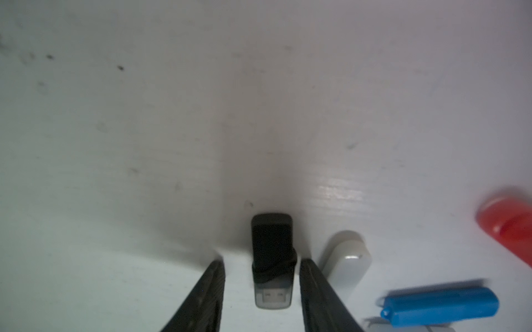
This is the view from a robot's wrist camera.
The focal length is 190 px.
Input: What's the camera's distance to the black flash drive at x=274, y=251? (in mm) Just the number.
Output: 82
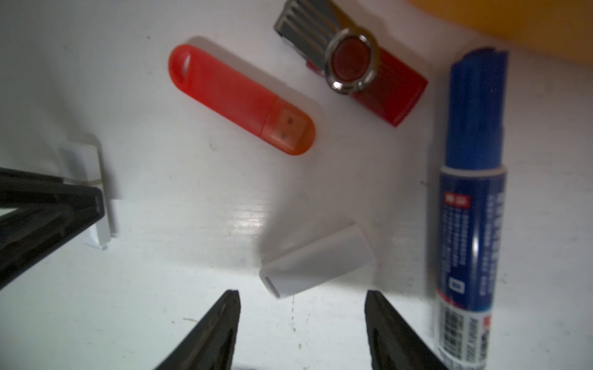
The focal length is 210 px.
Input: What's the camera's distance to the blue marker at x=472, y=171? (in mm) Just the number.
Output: 73
